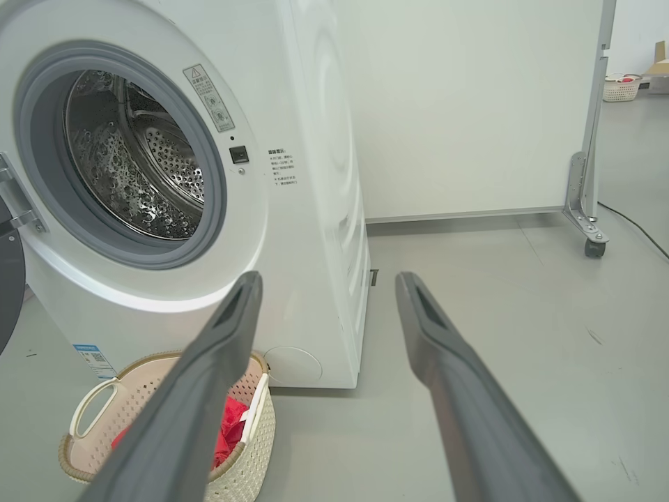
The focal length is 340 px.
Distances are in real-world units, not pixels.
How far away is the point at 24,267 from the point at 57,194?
0.419ft

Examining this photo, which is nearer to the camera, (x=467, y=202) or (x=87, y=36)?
(x=87, y=36)

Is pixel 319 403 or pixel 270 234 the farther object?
pixel 319 403

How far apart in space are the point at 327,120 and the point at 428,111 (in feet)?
1.68

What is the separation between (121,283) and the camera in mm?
565

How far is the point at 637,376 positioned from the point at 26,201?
3.414ft

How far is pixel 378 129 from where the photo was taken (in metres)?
0.98

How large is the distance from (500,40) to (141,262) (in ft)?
3.01

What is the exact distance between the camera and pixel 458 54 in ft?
2.85

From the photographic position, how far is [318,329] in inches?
21.07

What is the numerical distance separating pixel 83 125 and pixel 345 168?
446mm

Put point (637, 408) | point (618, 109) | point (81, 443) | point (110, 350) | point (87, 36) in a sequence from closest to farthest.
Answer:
1. point (87, 36)
2. point (81, 443)
3. point (637, 408)
4. point (110, 350)
5. point (618, 109)

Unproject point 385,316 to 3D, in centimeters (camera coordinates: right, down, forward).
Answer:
(11.8, 15.4, 81.2)

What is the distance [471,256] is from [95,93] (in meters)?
0.93

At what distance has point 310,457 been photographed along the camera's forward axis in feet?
1.73

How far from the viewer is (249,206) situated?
0.46 m

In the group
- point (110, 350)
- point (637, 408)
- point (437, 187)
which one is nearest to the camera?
point (637, 408)

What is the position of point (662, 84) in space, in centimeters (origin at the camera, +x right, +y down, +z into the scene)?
(234.9, -119.1, 255.5)

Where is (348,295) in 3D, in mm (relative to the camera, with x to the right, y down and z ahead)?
(20, 76, 587)

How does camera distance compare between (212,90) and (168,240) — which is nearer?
(212,90)

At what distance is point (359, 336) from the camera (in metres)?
0.68

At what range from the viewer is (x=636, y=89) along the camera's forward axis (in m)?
2.40

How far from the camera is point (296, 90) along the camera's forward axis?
15.13 inches
